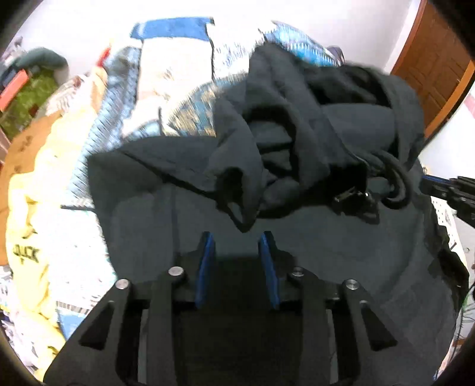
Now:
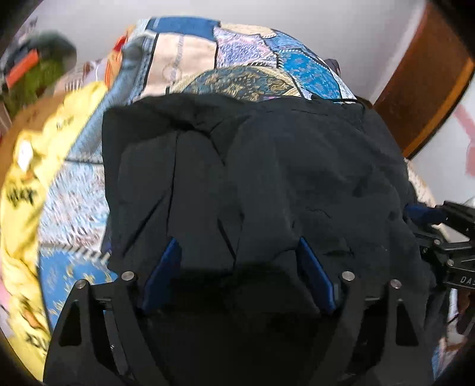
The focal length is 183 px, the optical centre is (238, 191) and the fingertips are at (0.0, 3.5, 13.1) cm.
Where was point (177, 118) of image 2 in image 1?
[163, 170]
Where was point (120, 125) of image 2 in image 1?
[105, 177]
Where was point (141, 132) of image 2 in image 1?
[130, 184]
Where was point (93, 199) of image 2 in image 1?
[97, 254]
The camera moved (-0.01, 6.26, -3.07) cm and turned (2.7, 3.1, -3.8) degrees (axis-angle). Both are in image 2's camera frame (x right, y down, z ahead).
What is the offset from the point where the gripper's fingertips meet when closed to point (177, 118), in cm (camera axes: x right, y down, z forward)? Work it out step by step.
Match in image 1: (163, 170)
Lens distortion: too large to triangulate
Depth ≈ 17.7 cm
Right of the camera ≈ -6.5 cm
Down from the camera ≈ -7.8 cm
Offset = (right, down, depth) - fingertips = (-6.5, -7.8, 17.7) - (0.0, 3.5, 13.1) = (-6.5, -11.3, 4.6) cm
Would the fingertips close on that exact spot? no
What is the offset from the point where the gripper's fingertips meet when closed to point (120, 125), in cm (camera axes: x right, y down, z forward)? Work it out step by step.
Match in image 1: (105, 177)
Lens distortion: too large to triangulate
Depth ≈ 16.8 cm
Right of the camera ≈ -13.5 cm
Down from the camera ≈ -7.6 cm
Offset = (right, down, depth) - fingertips = (-13.5, -7.6, 16.8) - (0.0, 3.5, 13.1) = (-13.5, -11.1, 3.7) cm
Would the fingertips close on that exact spot? no
